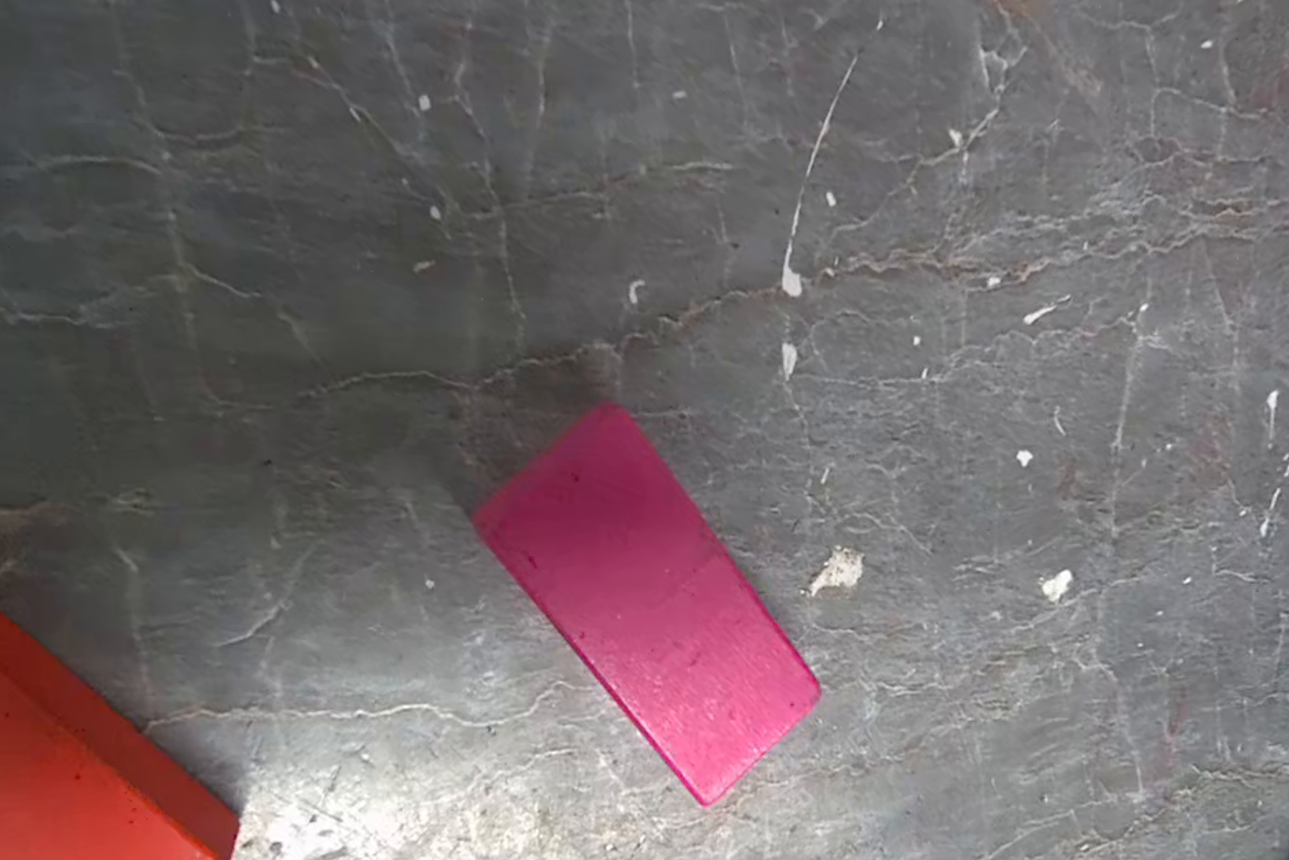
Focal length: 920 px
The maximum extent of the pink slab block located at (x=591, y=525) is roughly 6.0 centimeters.
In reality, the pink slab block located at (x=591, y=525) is 2.8 centimeters wide.
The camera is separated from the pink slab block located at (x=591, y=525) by 14.1 centimeters.
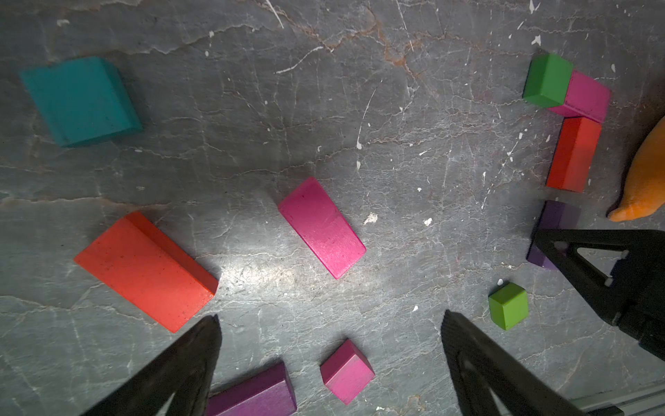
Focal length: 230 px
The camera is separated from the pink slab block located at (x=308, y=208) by 14.2 centimeters.
